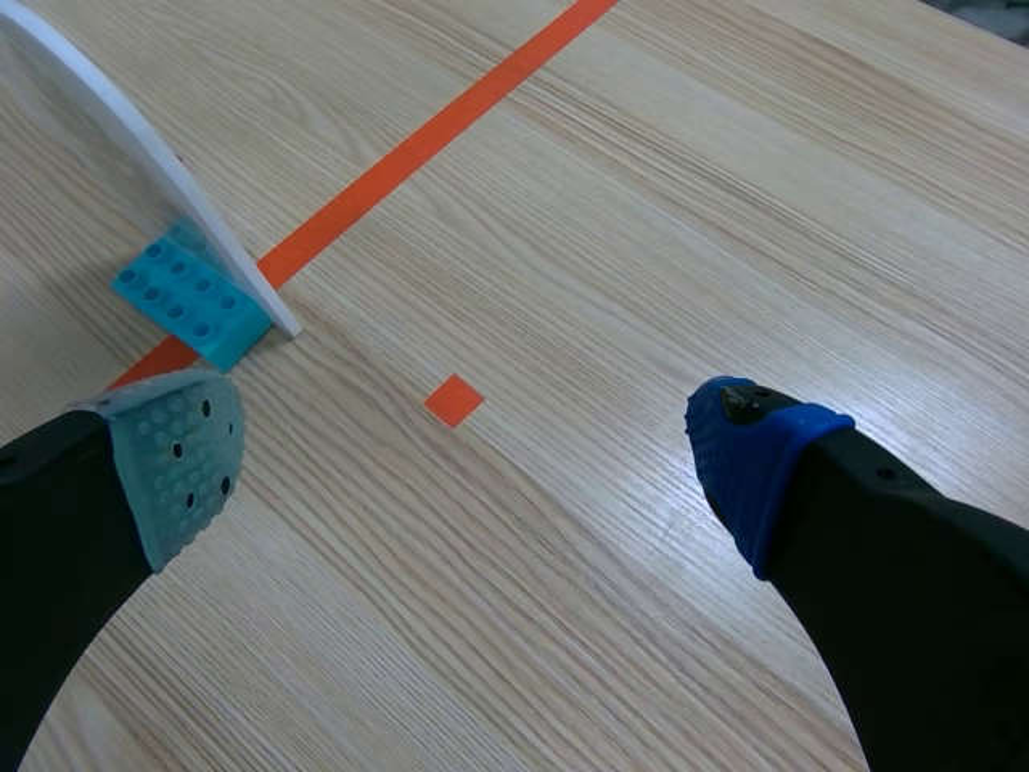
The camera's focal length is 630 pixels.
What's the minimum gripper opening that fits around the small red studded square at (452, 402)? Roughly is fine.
20 millimeters
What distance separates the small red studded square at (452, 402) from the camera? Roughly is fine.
287 millimeters
